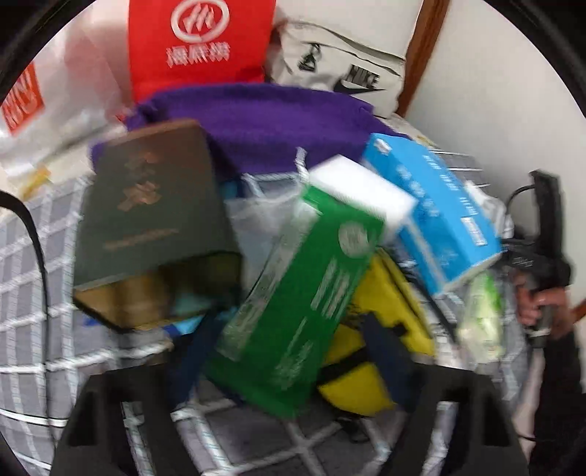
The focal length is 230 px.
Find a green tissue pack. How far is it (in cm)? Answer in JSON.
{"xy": [269, 354], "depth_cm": 9.6}
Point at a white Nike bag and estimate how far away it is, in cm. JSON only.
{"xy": [357, 70], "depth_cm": 30.8}
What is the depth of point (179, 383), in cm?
6.2
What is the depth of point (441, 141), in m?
0.513
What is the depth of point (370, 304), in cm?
11.1
